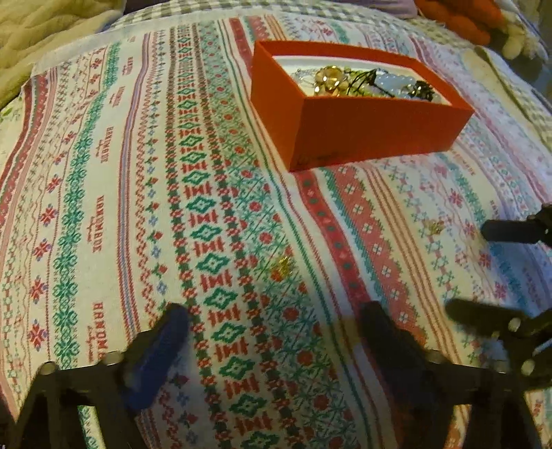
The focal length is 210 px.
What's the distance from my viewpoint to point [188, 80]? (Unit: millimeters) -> 203 millimeters
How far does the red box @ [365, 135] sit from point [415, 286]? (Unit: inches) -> 4.2 inches
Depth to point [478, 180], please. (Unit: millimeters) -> 184 millimeters
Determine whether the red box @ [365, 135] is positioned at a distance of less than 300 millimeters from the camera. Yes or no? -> yes
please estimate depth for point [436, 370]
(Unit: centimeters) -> 6.1 centimeters
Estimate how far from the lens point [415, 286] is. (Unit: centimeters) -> 13.4 centimeters
